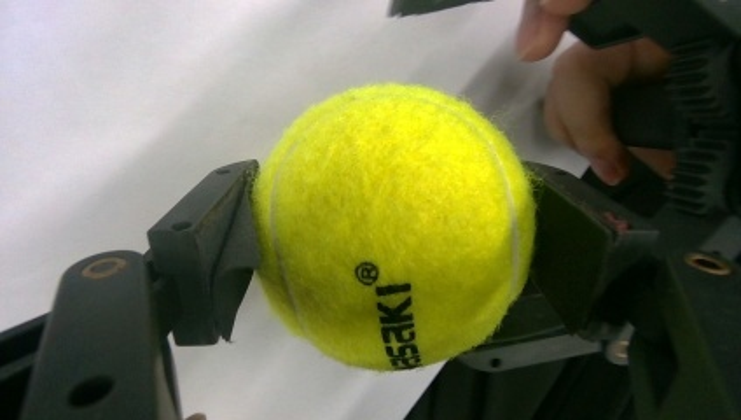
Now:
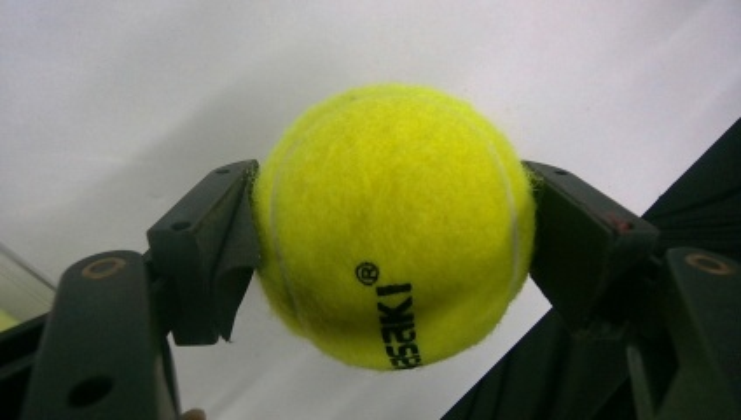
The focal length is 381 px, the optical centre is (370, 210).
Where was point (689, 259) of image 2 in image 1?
on the gripper
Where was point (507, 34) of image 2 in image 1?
[358, 81]
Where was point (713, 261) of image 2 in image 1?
on the gripper
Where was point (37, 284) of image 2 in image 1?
out of view
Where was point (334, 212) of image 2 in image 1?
moved
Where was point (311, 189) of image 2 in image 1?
moved
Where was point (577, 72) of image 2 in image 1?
hidden
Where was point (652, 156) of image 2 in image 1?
hidden
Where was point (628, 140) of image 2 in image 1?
hidden
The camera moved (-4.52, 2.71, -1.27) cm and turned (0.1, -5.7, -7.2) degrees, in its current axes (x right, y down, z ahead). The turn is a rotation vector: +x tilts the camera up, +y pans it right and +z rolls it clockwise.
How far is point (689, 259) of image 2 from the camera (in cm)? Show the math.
Same point in image 1: it moves with the camera, so can't triangulate
Depth by eye ≈ 5.9 cm
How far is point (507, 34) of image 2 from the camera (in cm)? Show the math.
Same point in image 1: (358, 81)
Lens distortion: small
Corrected for the turn = (358, 81) rotated by (-0.1, 5.7, 7.2) degrees = (412, 83)
Disparity in x = 412 − 507 = -95 px
Pixels from centre = 412 − 370 = 42 px
Depth = (focal length × move right − pixels from centre × move ahead) ÷ disparity = (381 × (-4.52) − 42 × (-1.27)) ÷ (-95) = (-1722.12 − (-53.34)) ÷ (-95) = -1668.78 ÷ (-95) = 17.6 cm
